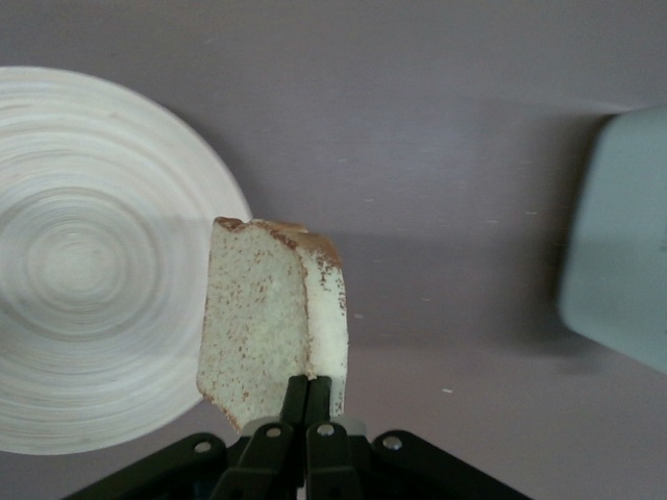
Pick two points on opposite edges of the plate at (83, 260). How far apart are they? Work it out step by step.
Real size ~ 29.4 cm
Edges: (126, 90), (126, 441)
Size in the image = 441 - 90 = 351 px
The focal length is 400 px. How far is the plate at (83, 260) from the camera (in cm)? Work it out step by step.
Depth = focal length * real size / size in the image = 400 * 29.4 / 351 = 33.5 cm
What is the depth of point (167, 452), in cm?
10.6
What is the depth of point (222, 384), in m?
0.183
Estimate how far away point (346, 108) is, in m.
0.372
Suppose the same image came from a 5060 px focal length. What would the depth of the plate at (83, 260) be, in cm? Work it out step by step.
Depth = focal length * real size / size in the image = 5060 * 29.4 / 351 = 423.8 cm
